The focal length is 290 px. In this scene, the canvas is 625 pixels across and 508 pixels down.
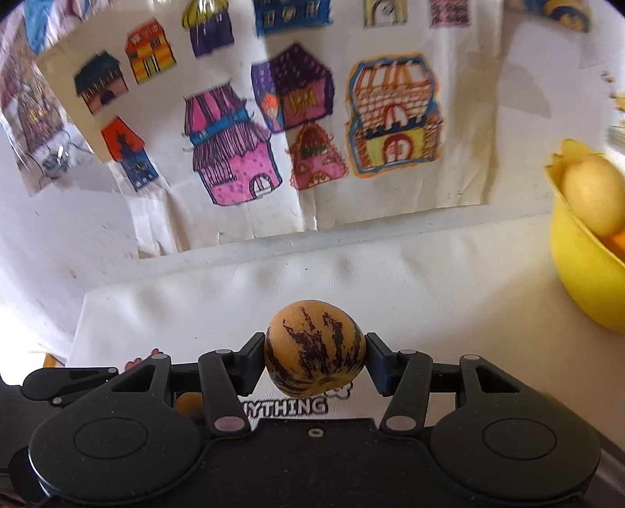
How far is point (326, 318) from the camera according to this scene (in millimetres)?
126

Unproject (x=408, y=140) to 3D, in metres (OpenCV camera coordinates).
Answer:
(0.077, -0.108, 0.219)

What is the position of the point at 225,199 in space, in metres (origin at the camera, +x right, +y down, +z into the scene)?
(-0.085, -0.066, 0.260)

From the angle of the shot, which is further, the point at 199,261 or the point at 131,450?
the point at 199,261

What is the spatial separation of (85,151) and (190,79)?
145 mm

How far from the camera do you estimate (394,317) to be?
239mm

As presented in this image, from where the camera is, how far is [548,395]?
0.153 meters

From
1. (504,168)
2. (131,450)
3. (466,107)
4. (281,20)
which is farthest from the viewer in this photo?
(504,168)

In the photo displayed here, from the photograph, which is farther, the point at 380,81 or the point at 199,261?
the point at 199,261

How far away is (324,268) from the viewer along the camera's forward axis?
29.0 centimetres

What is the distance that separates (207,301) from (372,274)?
0.564ft

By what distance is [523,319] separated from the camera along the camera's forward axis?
0.204m

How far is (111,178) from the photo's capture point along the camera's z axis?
238mm

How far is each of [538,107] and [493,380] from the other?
27.1 cm

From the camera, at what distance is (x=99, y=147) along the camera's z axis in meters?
0.199

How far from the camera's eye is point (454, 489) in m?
0.036

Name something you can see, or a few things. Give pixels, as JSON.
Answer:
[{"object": "pale yellow fruit", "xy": [596, 197]}, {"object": "yellow bowl", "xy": [586, 274]}]

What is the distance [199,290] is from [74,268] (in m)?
0.245
